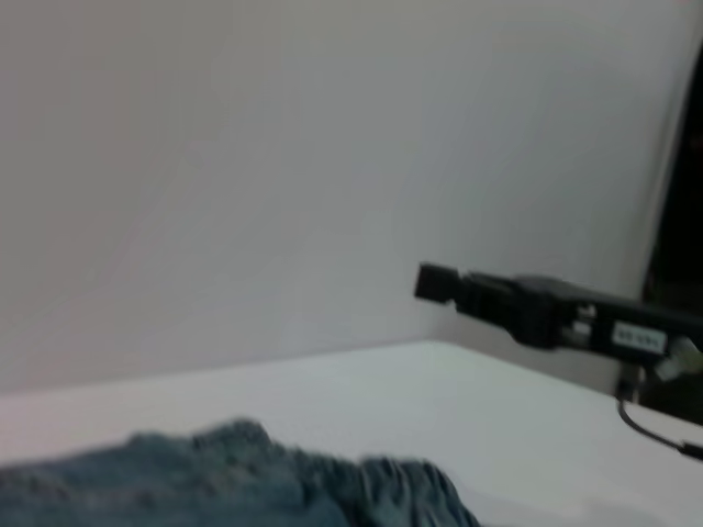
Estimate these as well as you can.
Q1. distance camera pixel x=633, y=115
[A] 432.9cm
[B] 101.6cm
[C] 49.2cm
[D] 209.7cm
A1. B

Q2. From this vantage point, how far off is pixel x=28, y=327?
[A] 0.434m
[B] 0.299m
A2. A

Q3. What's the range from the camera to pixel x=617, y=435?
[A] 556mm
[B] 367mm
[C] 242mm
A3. A

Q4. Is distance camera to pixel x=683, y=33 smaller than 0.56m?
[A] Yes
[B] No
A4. B

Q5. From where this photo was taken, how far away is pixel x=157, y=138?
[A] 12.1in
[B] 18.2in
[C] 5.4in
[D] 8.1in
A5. B

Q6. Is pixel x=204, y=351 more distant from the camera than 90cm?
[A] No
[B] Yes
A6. A

